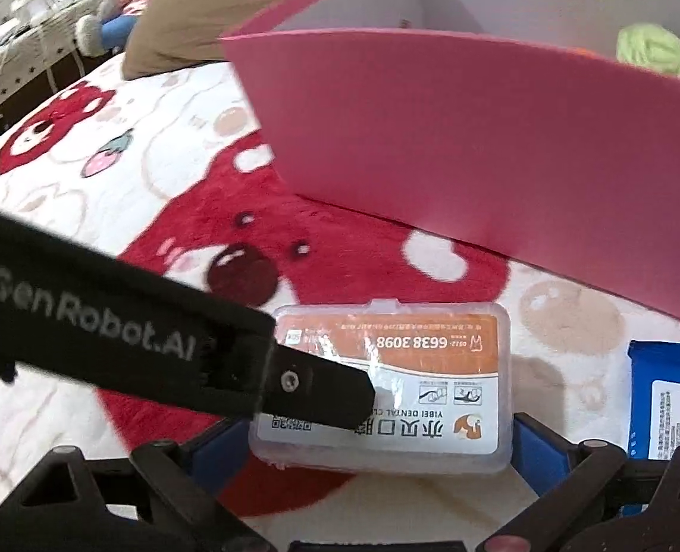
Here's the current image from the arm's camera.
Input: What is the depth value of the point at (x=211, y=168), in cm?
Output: 32.1 cm
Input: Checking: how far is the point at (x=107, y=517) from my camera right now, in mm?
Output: 57 mm
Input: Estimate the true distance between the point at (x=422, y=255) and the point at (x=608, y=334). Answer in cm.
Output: 9.5 cm
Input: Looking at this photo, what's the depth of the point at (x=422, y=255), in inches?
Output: 8.4 in
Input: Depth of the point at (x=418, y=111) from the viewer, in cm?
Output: 16.4 cm
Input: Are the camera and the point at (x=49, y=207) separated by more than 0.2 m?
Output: yes
